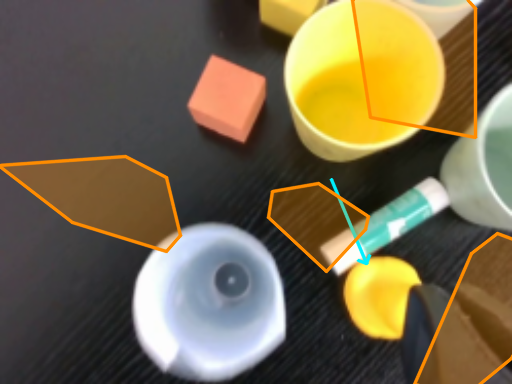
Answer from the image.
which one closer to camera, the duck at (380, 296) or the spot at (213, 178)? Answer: duck at (380, 296)
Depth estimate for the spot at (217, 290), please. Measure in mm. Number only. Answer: 296
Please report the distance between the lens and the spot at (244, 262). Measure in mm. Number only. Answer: 302
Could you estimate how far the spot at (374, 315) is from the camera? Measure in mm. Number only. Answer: 282
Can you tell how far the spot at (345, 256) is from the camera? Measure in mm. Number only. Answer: 291
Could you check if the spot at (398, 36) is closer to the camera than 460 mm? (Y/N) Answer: Y
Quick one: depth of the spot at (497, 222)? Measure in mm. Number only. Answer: 253
